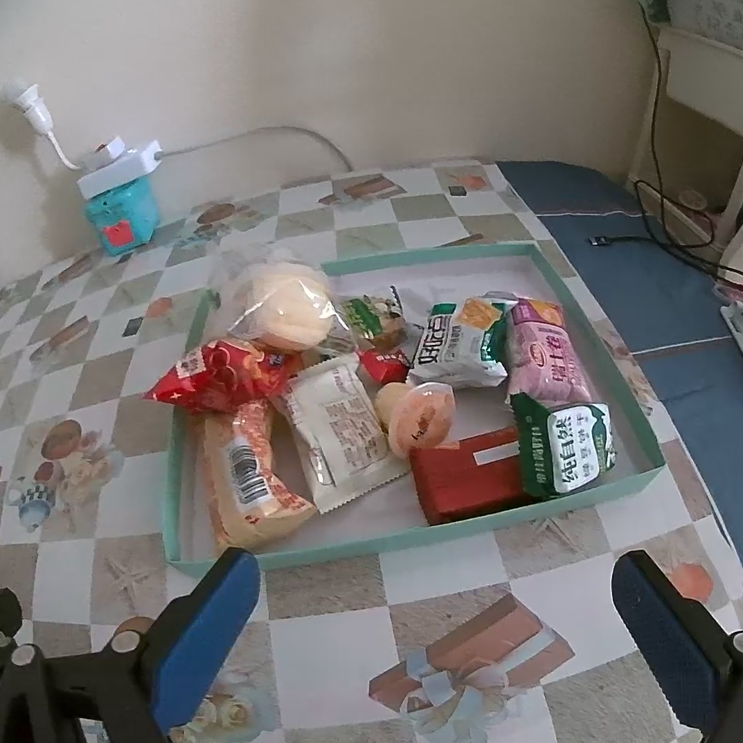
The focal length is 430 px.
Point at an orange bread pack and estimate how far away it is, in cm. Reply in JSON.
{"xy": [248, 478], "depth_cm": 20.4}
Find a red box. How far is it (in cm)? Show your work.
Pixel: (465, 480)
Endpoints: (461, 439), (480, 516)
Span in pixels = √((480 - 461)² + (516 - 439)²) = 79 px
Actual span ≈ 4.3 cm
Distance = focal length · actual span / span in pixels = 430 · 4.3 / 79 = 23.4 cm
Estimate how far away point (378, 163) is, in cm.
50.0
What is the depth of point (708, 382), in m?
0.30
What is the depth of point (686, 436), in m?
0.27
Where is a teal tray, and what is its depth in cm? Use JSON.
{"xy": [404, 541], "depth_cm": 21.6}
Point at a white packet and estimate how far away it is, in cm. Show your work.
Pixel: (341, 431)
Endpoints: (307, 368), (363, 494)
Span in pixels = √((363 - 307)² + (494 - 368)²) = 138 px
Actual span ≈ 8.3 cm
Distance = focal length · actual span / span in pixels = 430 · 8.3 / 138 = 25.9 cm
